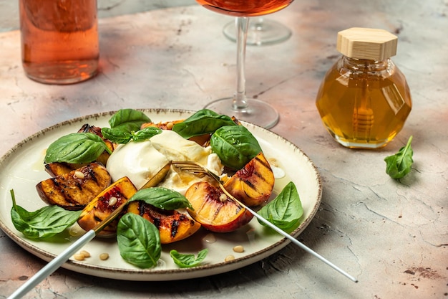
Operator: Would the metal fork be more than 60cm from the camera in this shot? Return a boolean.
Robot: true
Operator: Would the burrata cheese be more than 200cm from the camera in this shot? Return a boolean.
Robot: false
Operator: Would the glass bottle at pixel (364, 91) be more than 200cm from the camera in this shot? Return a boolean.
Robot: false
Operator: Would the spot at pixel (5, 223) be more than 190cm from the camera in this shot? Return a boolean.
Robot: false
